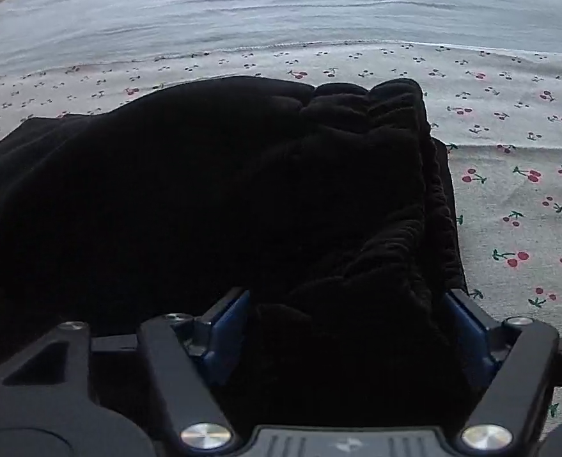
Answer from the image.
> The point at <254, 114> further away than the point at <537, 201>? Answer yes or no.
No.
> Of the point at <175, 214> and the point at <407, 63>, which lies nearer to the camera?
point at <175, 214>
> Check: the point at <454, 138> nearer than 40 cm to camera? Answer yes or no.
Yes.
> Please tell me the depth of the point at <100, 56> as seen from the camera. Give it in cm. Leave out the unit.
50.4
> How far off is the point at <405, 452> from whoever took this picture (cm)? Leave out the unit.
5.5
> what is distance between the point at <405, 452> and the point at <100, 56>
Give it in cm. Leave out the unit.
55.2
